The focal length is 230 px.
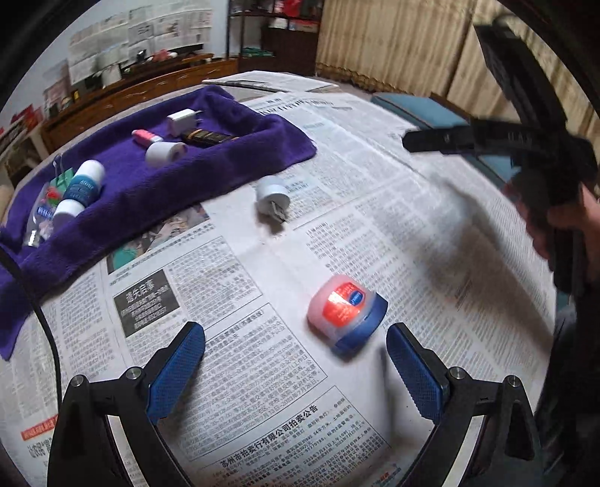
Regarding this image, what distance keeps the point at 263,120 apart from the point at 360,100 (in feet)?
1.06

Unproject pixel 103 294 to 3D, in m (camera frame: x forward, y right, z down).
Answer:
(0.113, -0.129, 0.023)

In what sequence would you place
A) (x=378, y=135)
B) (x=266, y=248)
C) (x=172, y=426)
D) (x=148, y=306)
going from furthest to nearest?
(x=378, y=135) > (x=266, y=248) > (x=148, y=306) > (x=172, y=426)

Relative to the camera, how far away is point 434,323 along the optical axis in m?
0.13

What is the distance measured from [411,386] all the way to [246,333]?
0.280ft

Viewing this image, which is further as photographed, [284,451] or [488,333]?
[488,333]

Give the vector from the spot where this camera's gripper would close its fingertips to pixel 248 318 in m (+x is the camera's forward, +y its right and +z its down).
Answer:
(-0.010, -0.026, -0.003)

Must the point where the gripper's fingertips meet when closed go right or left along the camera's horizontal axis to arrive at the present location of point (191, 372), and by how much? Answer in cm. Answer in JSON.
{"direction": "left", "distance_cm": 4.8}

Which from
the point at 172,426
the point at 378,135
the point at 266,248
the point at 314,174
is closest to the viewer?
the point at 172,426

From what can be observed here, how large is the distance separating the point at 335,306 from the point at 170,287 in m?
0.10

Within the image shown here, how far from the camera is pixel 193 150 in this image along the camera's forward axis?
20.1cm

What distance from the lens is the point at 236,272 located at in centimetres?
13.5

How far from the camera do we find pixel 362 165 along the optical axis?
0.717ft

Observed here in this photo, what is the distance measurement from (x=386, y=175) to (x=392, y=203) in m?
0.05

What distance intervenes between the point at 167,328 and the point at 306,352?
0.08 m

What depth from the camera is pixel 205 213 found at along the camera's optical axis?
0.16 metres

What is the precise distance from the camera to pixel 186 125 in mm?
215

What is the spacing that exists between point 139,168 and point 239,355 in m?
0.21

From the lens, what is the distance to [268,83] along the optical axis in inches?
14.96

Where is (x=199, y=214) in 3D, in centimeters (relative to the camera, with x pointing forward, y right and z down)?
(15.8, -7.2, -3.4)

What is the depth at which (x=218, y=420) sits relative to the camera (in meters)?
0.09

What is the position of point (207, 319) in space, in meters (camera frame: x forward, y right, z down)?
(0.117, -0.048, 0.032)

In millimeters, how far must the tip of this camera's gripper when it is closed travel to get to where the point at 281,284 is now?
23

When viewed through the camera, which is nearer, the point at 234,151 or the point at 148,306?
the point at 148,306

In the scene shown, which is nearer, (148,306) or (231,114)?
(148,306)

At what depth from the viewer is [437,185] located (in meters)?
0.22

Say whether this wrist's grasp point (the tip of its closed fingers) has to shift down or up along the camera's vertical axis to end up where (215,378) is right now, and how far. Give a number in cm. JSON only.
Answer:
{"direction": "down", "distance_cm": 2.4}
